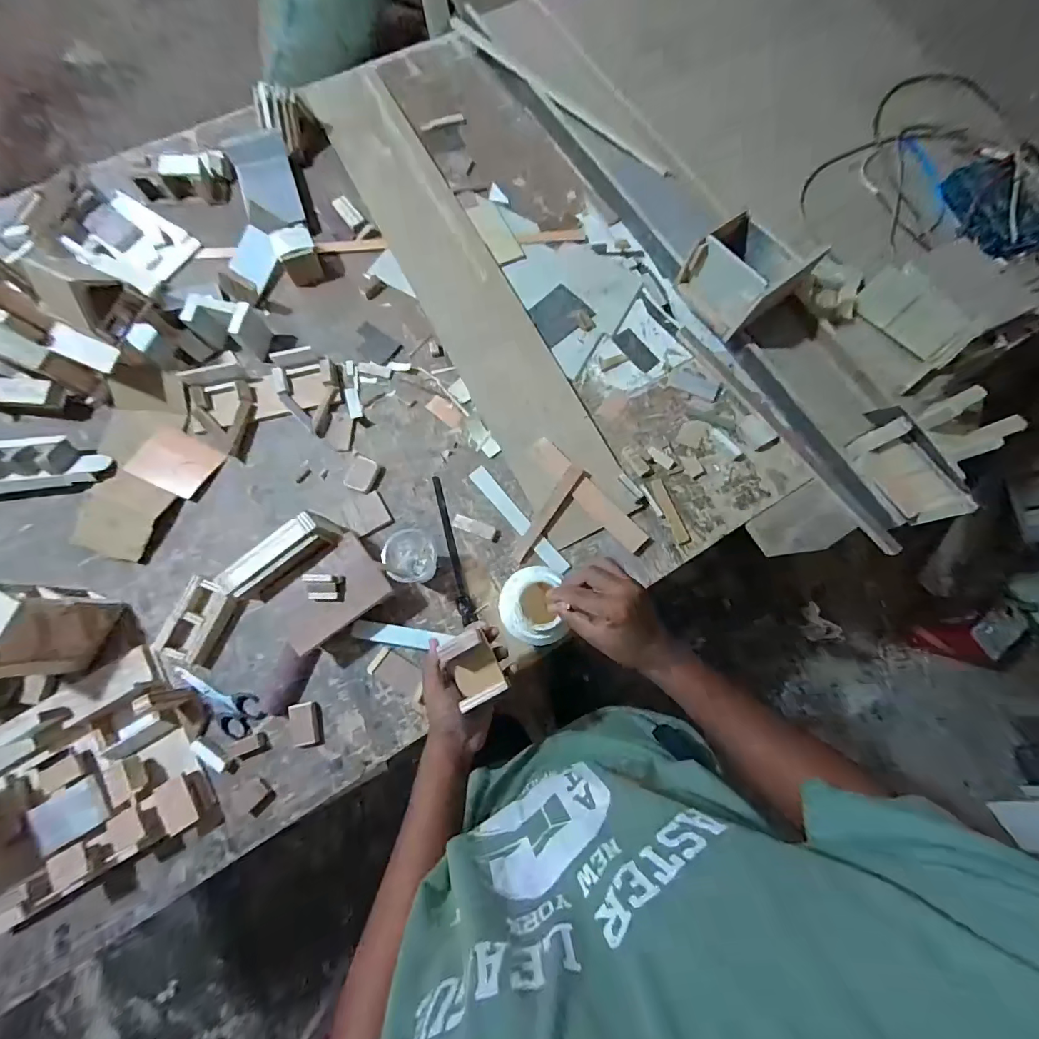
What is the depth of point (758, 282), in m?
0.66
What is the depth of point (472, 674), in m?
0.47
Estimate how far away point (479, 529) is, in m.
0.68
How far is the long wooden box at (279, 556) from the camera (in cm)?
58.7
